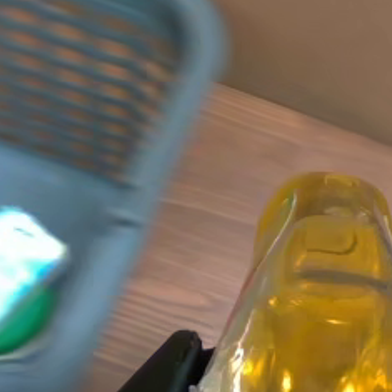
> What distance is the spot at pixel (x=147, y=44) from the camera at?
Around 36 centimeters
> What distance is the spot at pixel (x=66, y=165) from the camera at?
Around 55 centimeters
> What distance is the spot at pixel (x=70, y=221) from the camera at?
Around 54 centimeters
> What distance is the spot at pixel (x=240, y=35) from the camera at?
Around 60 centimeters
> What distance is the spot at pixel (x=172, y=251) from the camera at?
Around 56 centimeters
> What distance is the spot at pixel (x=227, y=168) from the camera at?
Around 61 centimeters
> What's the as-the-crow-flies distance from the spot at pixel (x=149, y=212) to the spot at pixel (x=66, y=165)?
Around 30 centimeters
